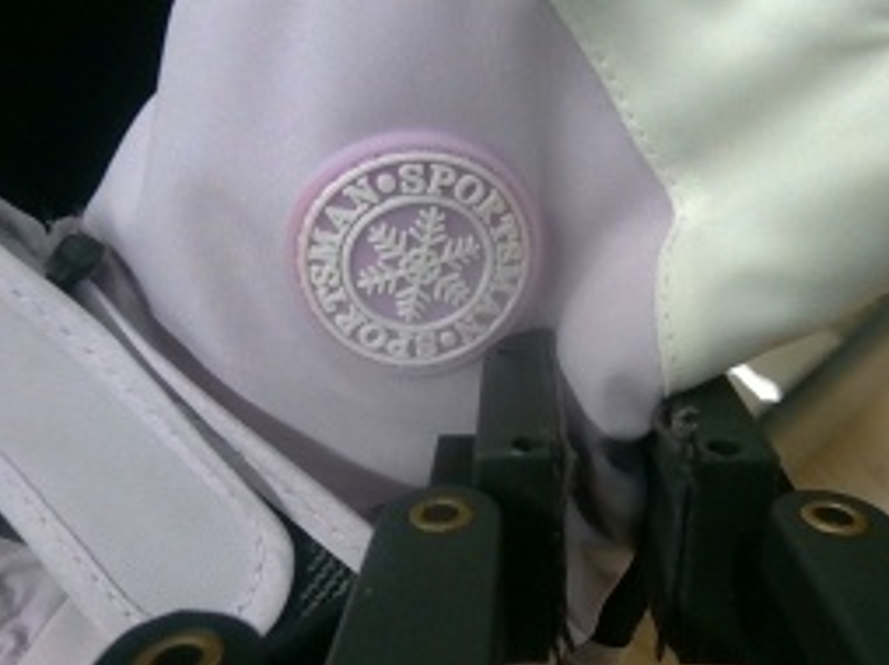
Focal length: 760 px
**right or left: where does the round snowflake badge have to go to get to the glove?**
right

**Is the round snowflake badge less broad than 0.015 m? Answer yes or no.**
no

